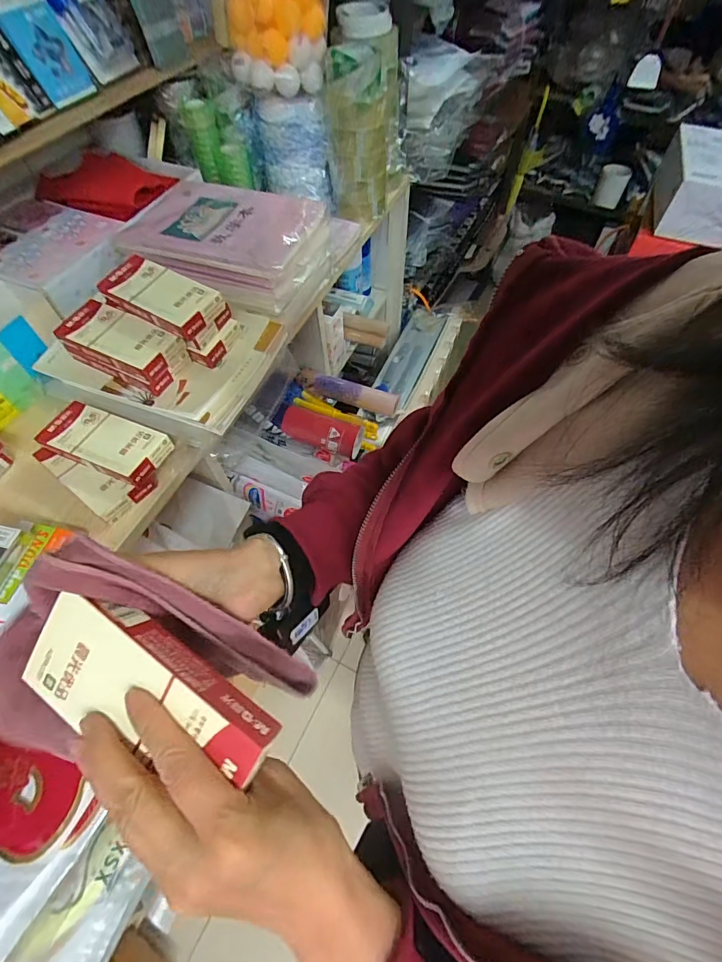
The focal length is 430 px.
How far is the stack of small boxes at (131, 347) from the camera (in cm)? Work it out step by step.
Edge pixels: (63, 320), (179, 377)
Physical size ≈ 16.3 cm
Apparent size = sqrt((179 - 63)^2 + (377 - 320)^2) = 129 px
Distance from the camera = focal length * physical size / apparent size = 430 * 16.3 / 129 = 54.3 cm
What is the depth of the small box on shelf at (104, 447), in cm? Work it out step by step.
Edge pixels: (51, 420), (162, 464)
Physical size ≈ 14.4 cm
Apparent size = sqrt((162 - 51)^2 + (464 - 420)^2) = 119 px
Distance from the camera = focal length * physical size / apparent size = 430 * 14.4 / 119 = 52.0 cm
